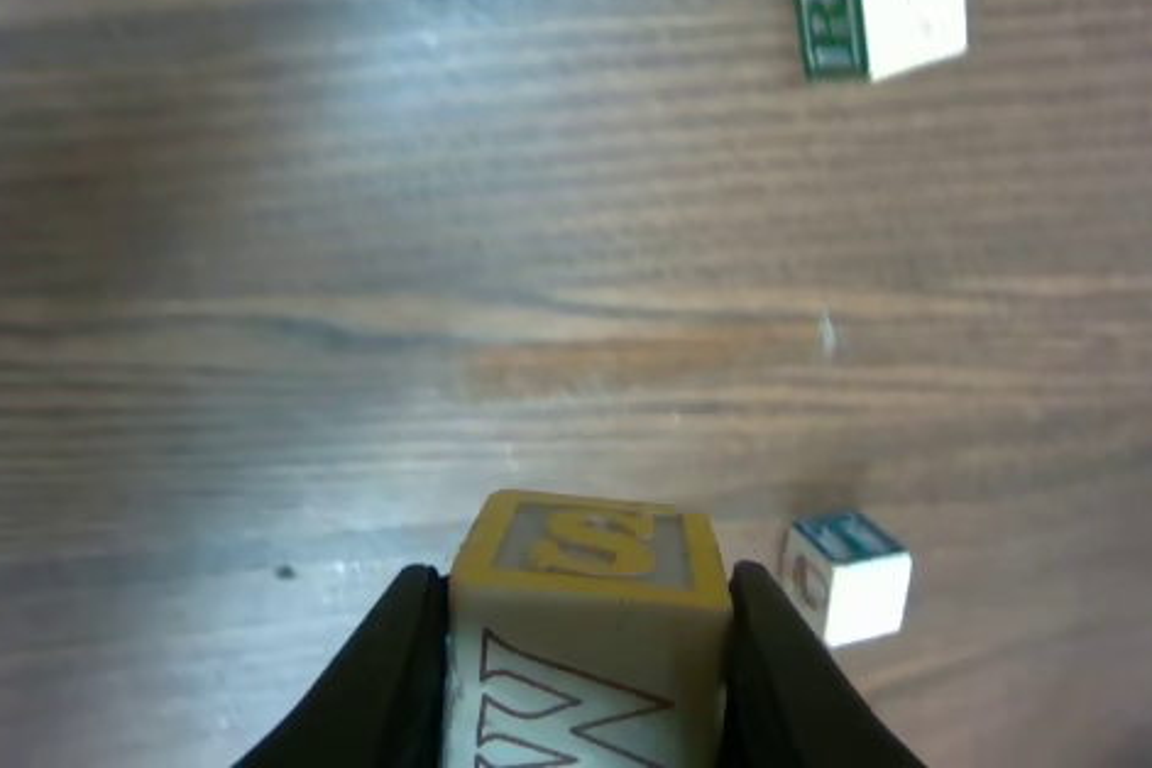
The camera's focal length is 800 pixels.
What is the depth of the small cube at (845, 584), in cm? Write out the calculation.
Physical span ≈ 4.5 cm
Edges: (845, 512), (845, 644)
Span in the image = 644 - 512 = 132 px
Depth = focal length * physical span / span in the image = 800 * 4.5 / 132 = 27.3 cm
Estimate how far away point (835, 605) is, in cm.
26.1
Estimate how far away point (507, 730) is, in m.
0.082
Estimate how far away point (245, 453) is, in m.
0.217
